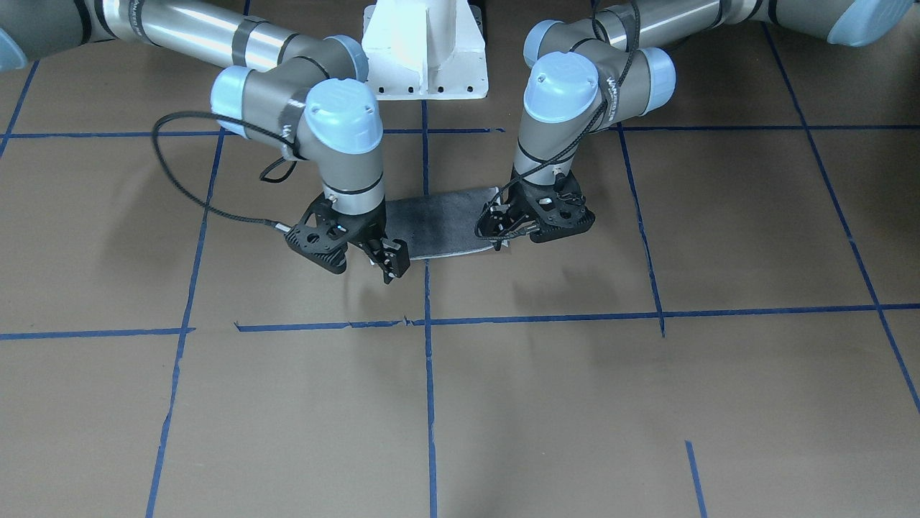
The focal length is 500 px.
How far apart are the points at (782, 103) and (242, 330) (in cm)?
117.2
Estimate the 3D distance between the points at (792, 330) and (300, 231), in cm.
81.9
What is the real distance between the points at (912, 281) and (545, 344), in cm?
69.2
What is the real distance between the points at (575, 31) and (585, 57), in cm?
14.4
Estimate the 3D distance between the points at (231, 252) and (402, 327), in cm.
33.4
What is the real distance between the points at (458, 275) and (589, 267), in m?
0.235
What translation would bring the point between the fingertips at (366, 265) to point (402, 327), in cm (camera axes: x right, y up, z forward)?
5.1, -10.3, 4.5
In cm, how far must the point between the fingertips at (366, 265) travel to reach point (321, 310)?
12.5
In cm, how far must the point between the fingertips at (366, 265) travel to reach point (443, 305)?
15.1
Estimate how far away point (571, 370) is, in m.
0.812
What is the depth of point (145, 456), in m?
0.729
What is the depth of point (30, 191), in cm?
89.3
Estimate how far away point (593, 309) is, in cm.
85.2
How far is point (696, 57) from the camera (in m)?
1.116
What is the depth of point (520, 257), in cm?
88.8
